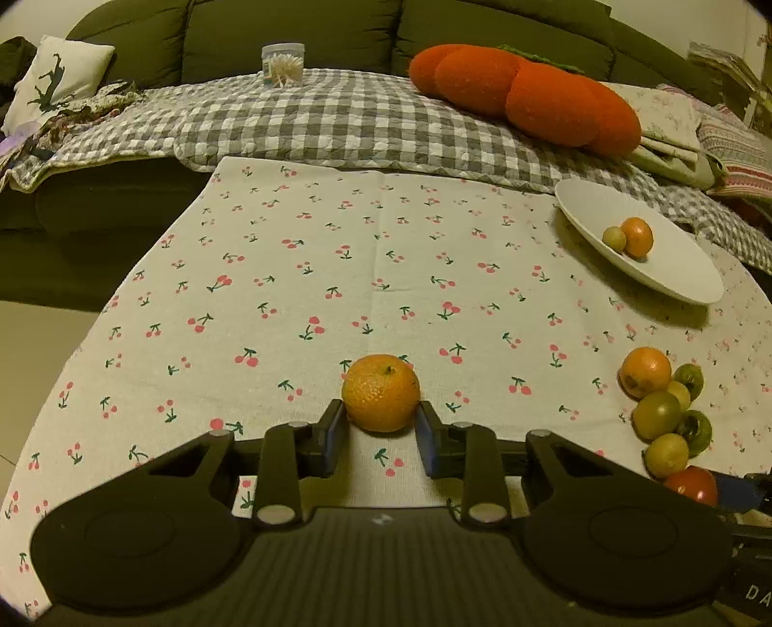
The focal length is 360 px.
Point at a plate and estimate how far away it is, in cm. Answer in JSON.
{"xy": [685, 261], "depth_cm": 28.8}
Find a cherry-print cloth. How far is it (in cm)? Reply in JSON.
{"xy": [314, 270], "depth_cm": 24.1}
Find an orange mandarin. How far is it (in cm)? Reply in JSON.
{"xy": [380, 392], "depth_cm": 14.3}
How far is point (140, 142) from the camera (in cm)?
34.6
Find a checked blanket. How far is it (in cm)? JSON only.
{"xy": [338, 116], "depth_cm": 35.7}
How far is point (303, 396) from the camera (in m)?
0.172
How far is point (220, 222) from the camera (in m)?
0.278
